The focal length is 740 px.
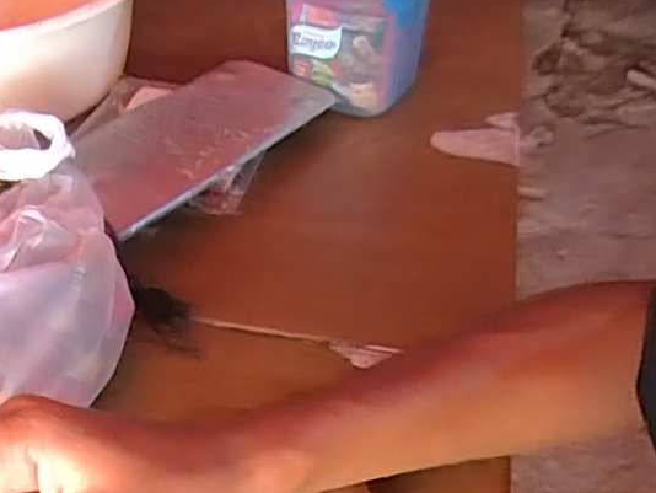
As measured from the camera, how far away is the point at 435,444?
12.64 inches

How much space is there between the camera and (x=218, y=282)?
43.9 cm

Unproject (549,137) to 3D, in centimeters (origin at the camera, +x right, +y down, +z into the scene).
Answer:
(54.1, -26.4, 204.2)

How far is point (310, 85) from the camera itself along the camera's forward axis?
58.0cm

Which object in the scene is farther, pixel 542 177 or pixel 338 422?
pixel 542 177

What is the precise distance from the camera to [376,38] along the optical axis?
55.4 cm

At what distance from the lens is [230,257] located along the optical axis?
45.3cm

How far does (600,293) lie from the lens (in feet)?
1.270

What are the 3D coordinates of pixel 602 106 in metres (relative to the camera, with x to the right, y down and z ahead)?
(0.710, -0.359, 2.195)

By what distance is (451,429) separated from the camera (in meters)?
0.322

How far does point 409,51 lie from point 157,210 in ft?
0.819

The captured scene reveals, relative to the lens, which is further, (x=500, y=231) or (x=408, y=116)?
(x=408, y=116)

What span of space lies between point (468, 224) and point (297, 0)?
0.669ft

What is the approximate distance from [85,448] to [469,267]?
29.2 centimetres

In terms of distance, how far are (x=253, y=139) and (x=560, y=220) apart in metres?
1.405

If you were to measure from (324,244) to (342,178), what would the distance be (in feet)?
0.213

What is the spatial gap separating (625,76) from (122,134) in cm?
204.4

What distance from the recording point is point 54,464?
222 mm

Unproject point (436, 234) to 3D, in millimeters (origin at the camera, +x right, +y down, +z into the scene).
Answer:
(67, -6, 497)

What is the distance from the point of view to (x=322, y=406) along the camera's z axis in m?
0.288

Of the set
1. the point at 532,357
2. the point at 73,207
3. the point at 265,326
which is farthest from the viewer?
the point at 265,326

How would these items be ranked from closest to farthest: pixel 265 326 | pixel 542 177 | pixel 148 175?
pixel 265 326 → pixel 148 175 → pixel 542 177

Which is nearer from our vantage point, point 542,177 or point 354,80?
point 354,80
